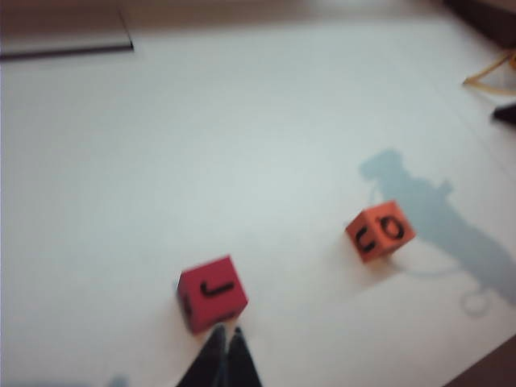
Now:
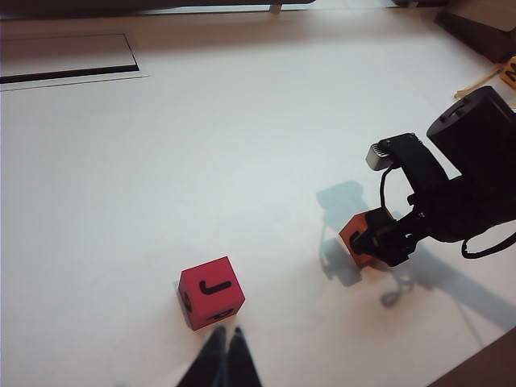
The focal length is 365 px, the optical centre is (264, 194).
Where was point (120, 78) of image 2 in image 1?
[115, 58]
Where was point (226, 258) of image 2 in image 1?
[227, 258]
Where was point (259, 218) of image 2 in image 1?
[262, 212]
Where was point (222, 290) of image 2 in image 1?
[224, 292]
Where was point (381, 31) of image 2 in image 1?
[388, 13]
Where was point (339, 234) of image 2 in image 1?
[346, 230]
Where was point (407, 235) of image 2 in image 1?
moved
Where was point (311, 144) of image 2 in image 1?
[316, 134]
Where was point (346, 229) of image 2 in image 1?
[353, 224]
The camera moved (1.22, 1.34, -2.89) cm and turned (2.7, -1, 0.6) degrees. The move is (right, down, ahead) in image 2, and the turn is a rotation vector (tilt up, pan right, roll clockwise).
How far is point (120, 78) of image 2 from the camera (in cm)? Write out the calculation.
Match in image 1: (115, 58)
Lens distortion: small
Without the rotation = (115, 58) rotated by (-2.7, 1, -0.6) degrees = (123, 80)
Disparity in x = 123 - 120 = 3 px, too small to triangulate
Estimated depth ≈ 58.0 cm
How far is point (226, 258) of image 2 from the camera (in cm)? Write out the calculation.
Match in image 1: (227, 258)
Lens distortion: small
Without the rotation = (227, 258) rotated by (-2.7, 1, -0.6) degrees = (234, 276)
Disparity in y = 276 - 258 = 18 px
Pixels from centre = 276 - 194 = 82 px
Depth = (focal length * move down - pixels from centre * move ahead) / disparity = (365 * 1.34 - 82 * (-2.89)) / 18 = (489.1 - (-236.98)) / 18 = 726.08 / 18 = 40.3 cm
